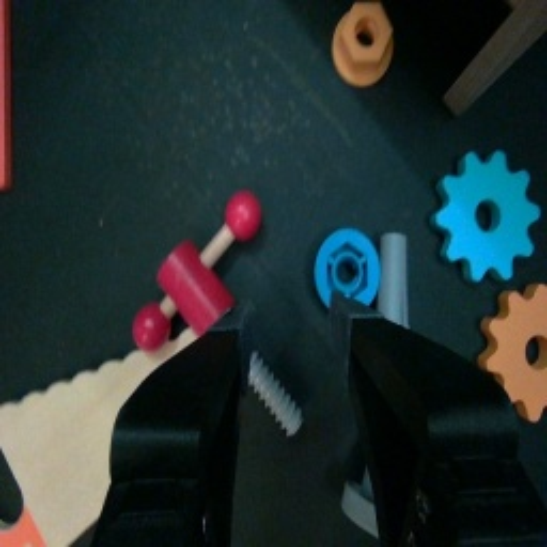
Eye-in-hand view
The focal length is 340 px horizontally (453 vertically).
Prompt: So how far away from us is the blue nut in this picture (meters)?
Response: 0.189 metres

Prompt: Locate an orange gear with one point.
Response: (520, 353)

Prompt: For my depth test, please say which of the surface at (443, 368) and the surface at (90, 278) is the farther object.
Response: The surface at (90, 278)

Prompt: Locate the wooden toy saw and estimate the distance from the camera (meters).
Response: (86, 439), 0.193 metres

